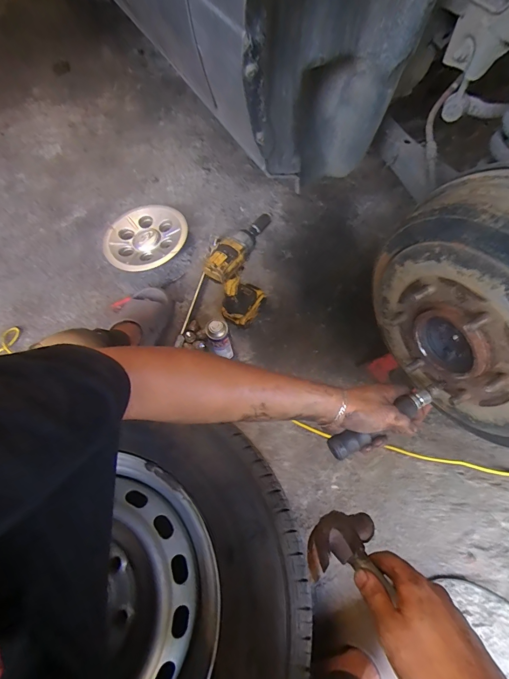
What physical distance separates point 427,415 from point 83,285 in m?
1.01

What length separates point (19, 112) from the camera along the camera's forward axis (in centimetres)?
171.4

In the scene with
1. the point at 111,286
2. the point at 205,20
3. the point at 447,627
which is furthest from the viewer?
the point at 111,286

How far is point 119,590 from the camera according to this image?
51.1cm

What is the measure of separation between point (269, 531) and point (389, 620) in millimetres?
240

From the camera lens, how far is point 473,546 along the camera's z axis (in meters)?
0.66

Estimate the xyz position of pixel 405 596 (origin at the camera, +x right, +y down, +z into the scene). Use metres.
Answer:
(0.131, 0.224, 0.294)

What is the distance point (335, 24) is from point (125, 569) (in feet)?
2.78

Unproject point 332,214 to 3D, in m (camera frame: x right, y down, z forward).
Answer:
(0.246, -0.394, 1.065)

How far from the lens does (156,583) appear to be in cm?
49.3

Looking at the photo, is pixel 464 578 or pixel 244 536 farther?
pixel 464 578

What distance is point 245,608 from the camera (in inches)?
18.29

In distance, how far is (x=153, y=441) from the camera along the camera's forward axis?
0.56 metres

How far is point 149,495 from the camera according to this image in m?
0.56

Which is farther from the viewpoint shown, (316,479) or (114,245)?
(114,245)

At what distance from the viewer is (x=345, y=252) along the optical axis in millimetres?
987

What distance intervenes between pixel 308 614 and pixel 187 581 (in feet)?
0.59

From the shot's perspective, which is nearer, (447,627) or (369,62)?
(447,627)

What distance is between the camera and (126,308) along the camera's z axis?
3.040 feet

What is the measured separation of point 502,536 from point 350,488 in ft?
0.98

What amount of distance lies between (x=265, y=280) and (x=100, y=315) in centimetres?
48.5

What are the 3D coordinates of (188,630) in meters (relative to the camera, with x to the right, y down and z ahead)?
(-0.094, 0.413, 0.479)

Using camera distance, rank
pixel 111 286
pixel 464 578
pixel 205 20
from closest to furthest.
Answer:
1. pixel 205 20
2. pixel 464 578
3. pixel 111 286
